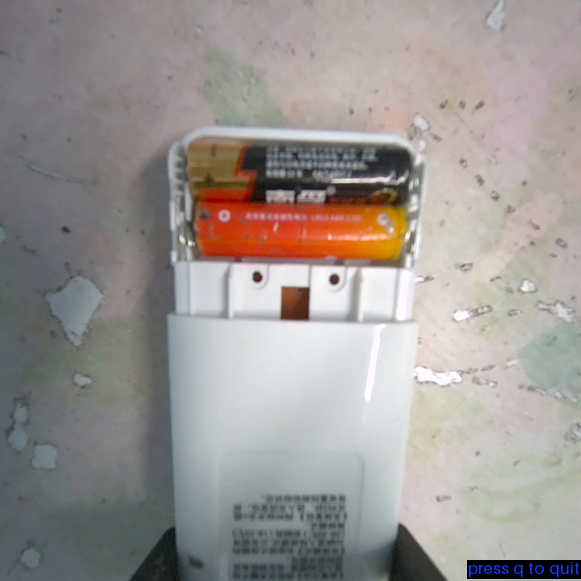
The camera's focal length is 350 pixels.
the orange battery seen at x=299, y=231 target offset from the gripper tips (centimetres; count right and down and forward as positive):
(0.4, -7.4, 1.2)
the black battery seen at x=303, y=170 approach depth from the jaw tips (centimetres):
1.6
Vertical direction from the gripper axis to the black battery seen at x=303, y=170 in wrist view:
up
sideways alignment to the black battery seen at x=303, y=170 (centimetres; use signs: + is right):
0.5
